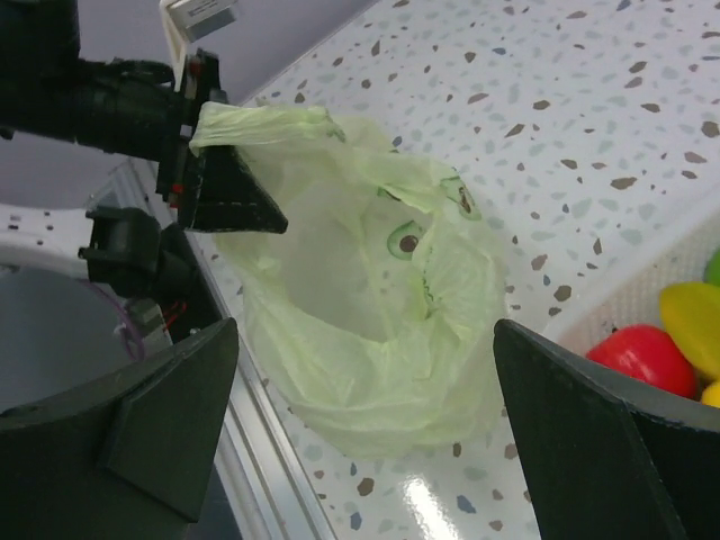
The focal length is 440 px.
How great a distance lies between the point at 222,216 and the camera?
32.8cm

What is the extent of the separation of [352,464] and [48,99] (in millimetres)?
393

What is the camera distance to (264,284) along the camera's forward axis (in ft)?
1.305

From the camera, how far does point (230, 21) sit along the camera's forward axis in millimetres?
280

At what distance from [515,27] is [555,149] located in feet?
0.676

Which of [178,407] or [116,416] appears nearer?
[116,416]

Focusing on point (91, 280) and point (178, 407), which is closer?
point (178, 407)

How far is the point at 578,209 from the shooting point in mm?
467

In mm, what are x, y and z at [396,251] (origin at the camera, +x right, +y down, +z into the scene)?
(32, -30, 519)

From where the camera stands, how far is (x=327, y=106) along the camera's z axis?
642mm

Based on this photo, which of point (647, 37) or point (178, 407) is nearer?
point (178, 407)

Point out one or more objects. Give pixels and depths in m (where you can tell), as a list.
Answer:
- yellow fruit (692, 321): 0.327 m
- bag (371, 338)
- red fruit (641, 354): 0.330 m

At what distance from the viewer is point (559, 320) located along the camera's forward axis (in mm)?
334

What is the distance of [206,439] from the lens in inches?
4.74

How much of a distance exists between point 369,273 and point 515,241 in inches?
6.56

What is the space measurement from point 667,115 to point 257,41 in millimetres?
592

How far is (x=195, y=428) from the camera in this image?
0.112 metres

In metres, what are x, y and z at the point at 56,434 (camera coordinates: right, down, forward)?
(-0.045, 0.023, 0.063)
